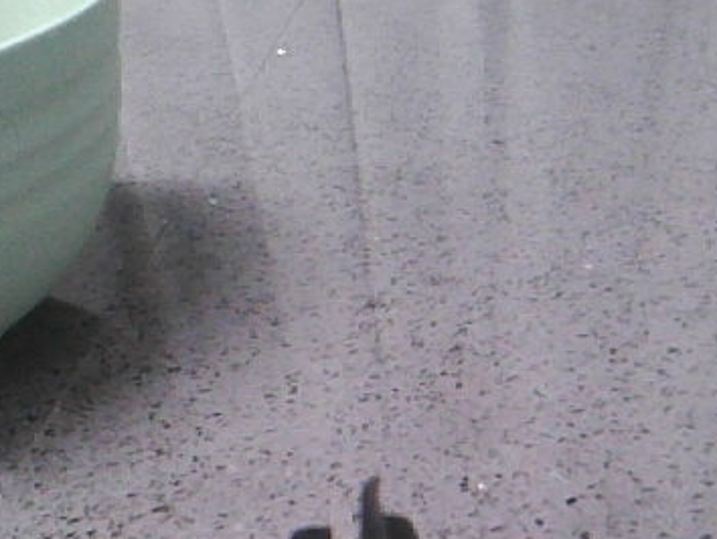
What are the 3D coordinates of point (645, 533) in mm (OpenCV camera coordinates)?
(59, 54, 204)

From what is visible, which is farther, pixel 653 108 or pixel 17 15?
pixel 653 108

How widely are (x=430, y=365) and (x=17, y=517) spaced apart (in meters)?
0.11

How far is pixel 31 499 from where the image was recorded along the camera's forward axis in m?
0.23

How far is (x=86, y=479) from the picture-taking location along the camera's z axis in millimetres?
238

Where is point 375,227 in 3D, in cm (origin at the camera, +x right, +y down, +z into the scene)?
(0.6, -1.4, 34.7)

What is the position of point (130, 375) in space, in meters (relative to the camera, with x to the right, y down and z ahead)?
(-0.064, 0.030, 0.278)

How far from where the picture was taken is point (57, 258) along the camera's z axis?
27.1cm

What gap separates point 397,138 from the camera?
42.4 cm

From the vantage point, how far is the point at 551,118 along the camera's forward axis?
1.389 ft

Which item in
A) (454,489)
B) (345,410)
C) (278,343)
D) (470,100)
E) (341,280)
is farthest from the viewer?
(470,100)

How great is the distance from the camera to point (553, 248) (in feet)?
1.05

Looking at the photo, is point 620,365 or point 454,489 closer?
point 454,489

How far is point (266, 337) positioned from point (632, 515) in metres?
0.12

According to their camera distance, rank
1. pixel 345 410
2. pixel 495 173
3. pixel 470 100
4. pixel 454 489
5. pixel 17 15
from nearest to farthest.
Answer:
pixel 454 489, pixel 345 410, pixel 17 15, pixel 495 173, pixel 470 100

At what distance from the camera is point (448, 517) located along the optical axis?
21.4 cm

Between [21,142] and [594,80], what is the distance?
30.1 centimetres

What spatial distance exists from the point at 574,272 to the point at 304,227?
99 millimetres

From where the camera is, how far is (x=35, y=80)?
0.23 metres

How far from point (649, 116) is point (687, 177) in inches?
2.51

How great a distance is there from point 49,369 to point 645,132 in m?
0.24

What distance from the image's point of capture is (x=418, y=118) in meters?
0.44
